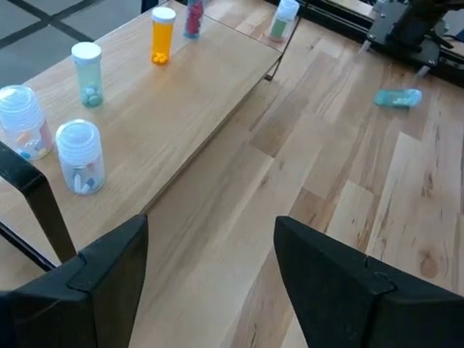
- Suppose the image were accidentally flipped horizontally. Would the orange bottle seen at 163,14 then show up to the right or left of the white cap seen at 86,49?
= left
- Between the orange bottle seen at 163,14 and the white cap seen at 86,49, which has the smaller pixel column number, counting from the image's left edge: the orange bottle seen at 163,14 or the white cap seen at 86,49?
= the white cap
